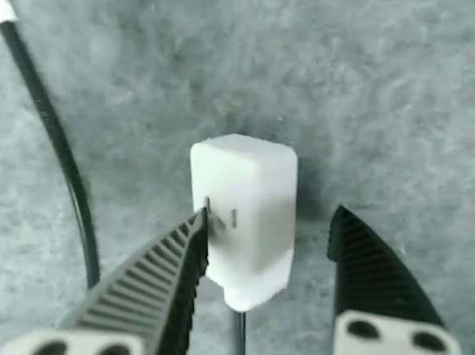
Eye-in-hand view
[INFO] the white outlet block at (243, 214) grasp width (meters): 0.028
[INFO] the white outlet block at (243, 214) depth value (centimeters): 10.6
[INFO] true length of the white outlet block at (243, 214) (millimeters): 56
